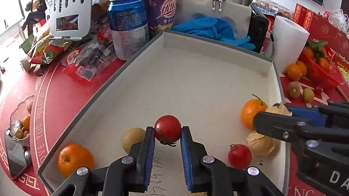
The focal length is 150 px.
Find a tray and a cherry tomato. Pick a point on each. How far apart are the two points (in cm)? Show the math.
Tray: at (219, 64), depth ~ 23.5 cm
Cherry tomato: at (167, 128), depth ~ 10.9 cm
Gap across the image ~ 11.5 cm
Depth gap = 23.5 - 10.9 = 12.6 cm
Distance = sqrt(gap across the image**2 + depth gap**2) = sqrt(11.5**2 + 12.6**2) = 17.1 cm
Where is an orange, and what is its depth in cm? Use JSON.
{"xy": [75, 159], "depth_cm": 10.1}
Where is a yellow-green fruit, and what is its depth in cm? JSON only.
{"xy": [132, 138], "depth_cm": 12.5}
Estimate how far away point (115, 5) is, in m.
0.179
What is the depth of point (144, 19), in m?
0.208
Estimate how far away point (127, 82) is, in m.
0.194
